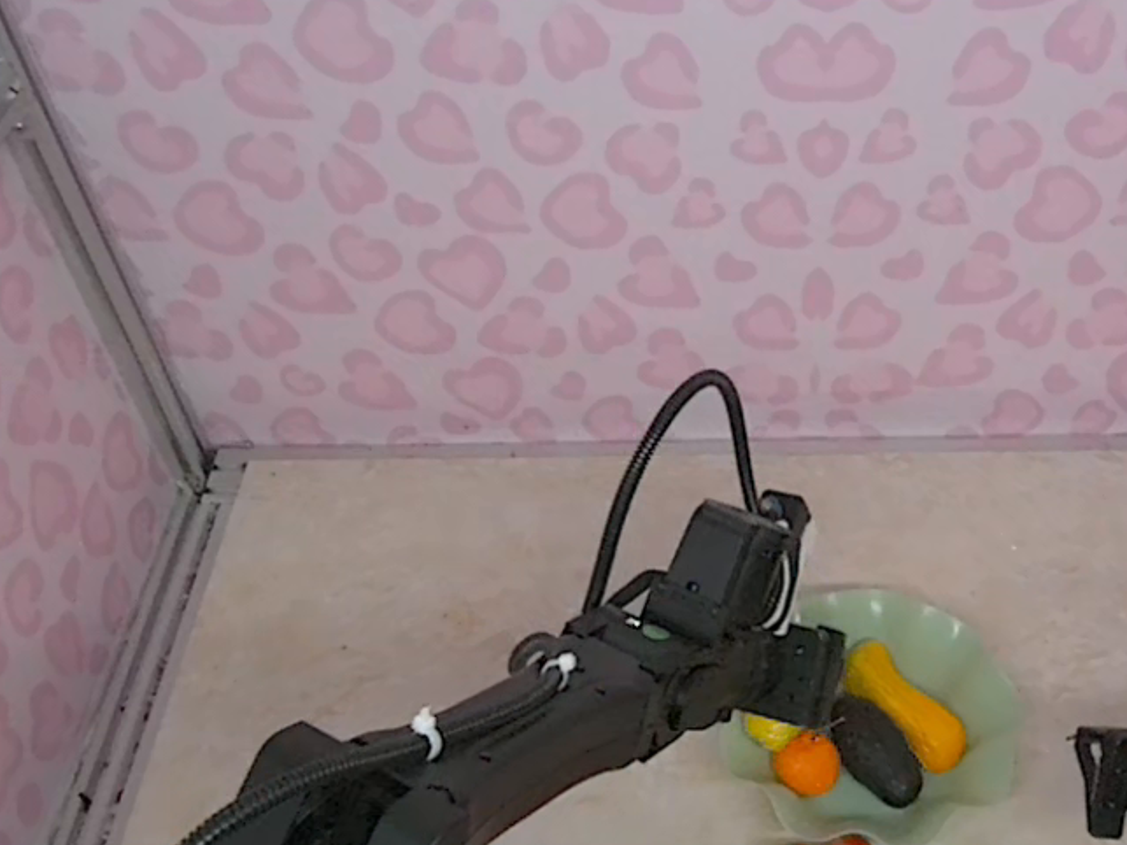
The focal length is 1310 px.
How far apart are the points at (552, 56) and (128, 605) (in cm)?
61.8
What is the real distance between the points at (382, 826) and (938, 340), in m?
0.799
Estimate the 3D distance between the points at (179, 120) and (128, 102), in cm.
3.6
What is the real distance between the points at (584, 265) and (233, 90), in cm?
29.8
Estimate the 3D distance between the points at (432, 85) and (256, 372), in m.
0.351
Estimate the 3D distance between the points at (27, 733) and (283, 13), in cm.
58.0
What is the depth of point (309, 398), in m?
1.223
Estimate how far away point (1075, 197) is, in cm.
107.5
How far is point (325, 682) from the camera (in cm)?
109.0
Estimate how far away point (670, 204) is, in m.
1.075
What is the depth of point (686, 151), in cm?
104.2
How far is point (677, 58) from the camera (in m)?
0.984
